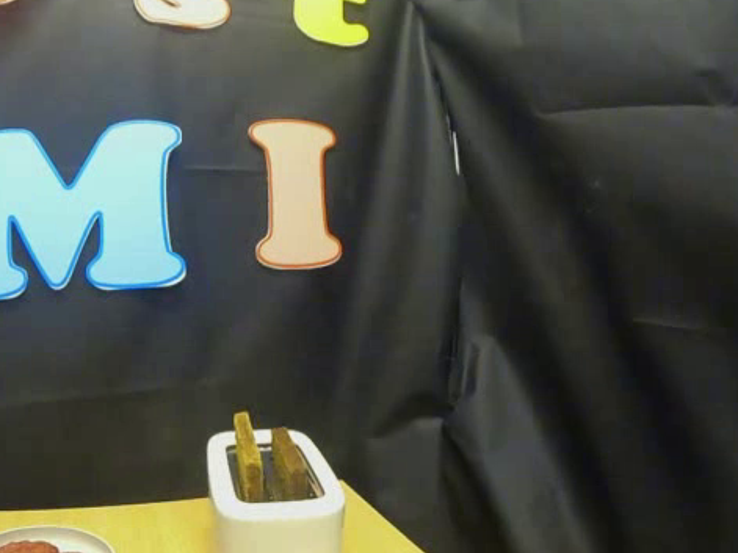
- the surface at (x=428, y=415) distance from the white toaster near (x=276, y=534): 65 cm
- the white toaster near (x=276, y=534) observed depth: 37 cm
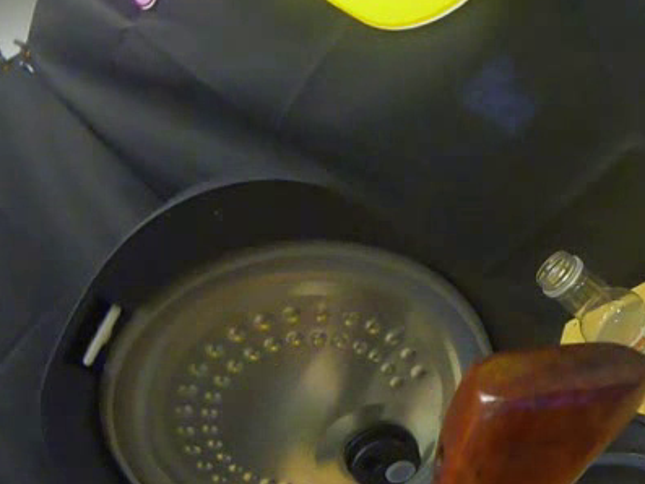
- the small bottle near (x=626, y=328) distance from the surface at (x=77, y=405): 38 cm
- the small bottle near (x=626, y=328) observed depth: 35 cm
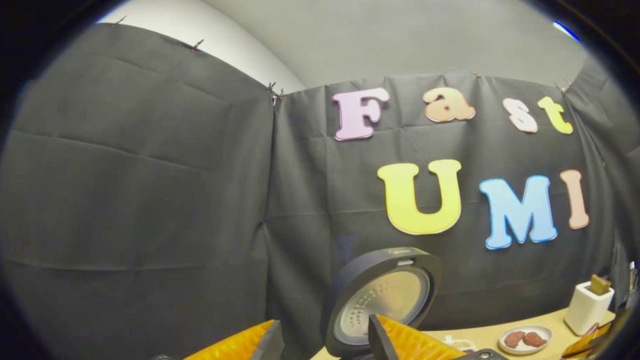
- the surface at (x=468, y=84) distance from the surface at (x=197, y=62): 138 cm
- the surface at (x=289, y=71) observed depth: 273 cm
